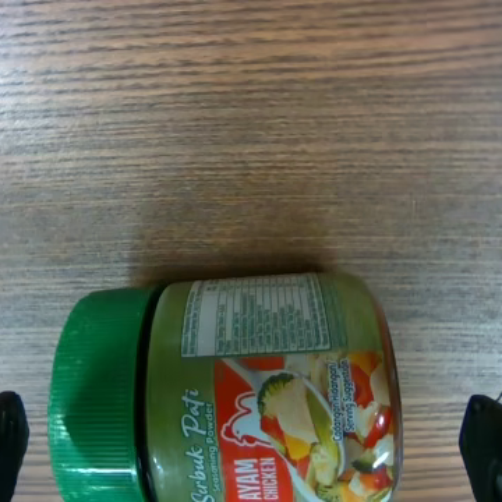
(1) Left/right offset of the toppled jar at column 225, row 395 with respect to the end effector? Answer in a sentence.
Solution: I'd say 0.4 cm left.
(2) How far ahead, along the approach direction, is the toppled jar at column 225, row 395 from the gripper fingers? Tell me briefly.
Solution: Close to 0.6 cm.
